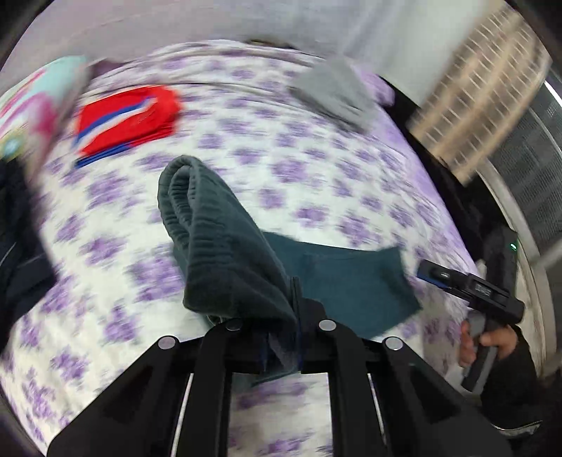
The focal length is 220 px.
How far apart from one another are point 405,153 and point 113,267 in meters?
0.792

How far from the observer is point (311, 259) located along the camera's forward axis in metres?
0.305

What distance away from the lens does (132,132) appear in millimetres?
301

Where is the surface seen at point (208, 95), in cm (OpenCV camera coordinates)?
(-16.6, -32.1, 42.1)

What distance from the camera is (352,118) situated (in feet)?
1.742

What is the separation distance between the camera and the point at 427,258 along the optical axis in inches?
16.01

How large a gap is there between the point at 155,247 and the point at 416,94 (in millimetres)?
1010

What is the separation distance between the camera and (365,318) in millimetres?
279

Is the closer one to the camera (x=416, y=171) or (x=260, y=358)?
(x=260, y=358)

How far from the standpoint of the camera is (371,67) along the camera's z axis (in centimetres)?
60.9

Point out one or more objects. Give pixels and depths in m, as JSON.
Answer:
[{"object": "pants", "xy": [351, 288], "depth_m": 0.300}]

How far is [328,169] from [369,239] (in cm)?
16.8

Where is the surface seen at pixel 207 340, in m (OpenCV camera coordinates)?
(-0.026, 0.039, 0.069)

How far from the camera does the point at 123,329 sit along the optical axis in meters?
0.179

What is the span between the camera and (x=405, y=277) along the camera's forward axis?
342 millimetres

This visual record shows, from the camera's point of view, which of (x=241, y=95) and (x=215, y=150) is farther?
(x=241, y=95)

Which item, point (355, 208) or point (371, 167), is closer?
point (355, 208)

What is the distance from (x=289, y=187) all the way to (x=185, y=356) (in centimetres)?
32.9
